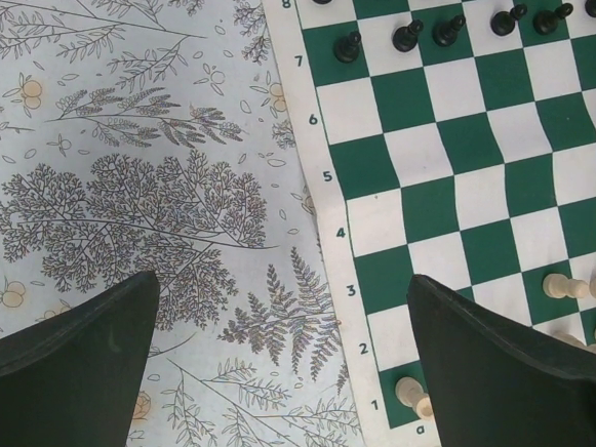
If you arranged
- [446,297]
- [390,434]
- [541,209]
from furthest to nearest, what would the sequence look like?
[541,209]
[390,434]
[446,297]

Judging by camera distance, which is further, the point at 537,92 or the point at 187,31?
the point at 537,92

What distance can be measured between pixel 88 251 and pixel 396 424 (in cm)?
21.7

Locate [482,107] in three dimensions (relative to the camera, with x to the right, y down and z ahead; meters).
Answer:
(0.122, -0.077, 0.293)

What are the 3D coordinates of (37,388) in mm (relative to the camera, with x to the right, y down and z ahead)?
(-44, 28, 74)

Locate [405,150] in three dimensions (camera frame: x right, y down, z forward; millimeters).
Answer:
(69, -47, 284)

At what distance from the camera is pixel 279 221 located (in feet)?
0.891

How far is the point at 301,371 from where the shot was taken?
0.271 m

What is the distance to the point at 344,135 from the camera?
0.278 m

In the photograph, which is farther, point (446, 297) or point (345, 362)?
point (345, 362)

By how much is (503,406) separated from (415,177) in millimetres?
210

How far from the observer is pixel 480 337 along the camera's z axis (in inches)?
3.81

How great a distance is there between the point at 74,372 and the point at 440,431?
0.311 ft

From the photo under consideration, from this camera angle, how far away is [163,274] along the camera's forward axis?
26.0cm

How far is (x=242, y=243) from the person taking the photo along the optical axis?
0.878 ft

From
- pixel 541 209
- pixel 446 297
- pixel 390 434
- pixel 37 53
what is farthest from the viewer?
pixel 541 209

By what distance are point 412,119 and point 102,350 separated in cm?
24.1

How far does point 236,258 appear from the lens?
26.7cm

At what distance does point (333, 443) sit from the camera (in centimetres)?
27.3

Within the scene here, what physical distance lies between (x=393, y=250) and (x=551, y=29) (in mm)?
186

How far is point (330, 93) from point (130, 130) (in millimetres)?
124

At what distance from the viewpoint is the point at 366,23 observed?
283mm

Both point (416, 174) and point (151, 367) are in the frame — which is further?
point (416, 174)
